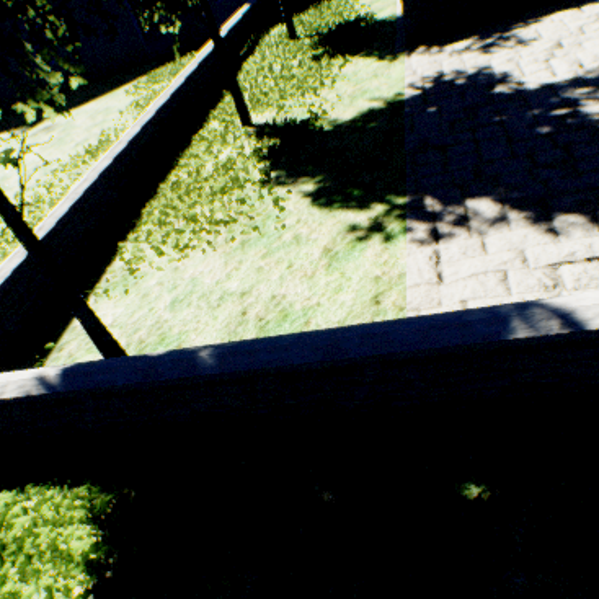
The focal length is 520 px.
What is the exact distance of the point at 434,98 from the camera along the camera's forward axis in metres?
9.22

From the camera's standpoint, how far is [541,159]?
660 centimetres

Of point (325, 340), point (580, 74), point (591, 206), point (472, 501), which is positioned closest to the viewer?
point (472, 501)

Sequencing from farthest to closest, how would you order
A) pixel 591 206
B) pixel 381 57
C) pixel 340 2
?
pixel 340 2 → pixel 381 57 → pixel 591 206

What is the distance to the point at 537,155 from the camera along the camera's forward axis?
6.69 metres

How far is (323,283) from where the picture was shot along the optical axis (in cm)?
591

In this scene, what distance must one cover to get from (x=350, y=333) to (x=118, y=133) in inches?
494

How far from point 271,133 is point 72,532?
8.19 meters

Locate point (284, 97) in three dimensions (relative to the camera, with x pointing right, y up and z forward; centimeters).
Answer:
(-34, 431, 1189)

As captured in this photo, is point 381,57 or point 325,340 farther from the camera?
point 381,57

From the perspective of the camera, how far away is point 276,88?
41.6 ft

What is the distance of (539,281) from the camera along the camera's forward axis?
16.0ft

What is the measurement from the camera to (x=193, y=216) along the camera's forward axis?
841 centimetres

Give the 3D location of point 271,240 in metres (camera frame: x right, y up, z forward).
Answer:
(-0.38, 0.75, 7.06)

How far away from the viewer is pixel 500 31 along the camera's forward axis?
10904 millimetres

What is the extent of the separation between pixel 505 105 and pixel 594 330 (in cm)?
587

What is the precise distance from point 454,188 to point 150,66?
17946 millimetres

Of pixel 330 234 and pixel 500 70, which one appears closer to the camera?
pixel 330 234

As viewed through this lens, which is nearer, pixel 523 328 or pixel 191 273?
pixel 523 328

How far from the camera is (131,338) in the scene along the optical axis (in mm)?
6193

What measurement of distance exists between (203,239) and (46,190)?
255 inches

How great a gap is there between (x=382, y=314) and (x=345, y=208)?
7.89 feet

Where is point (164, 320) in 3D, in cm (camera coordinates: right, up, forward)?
(-165, -28, 629)
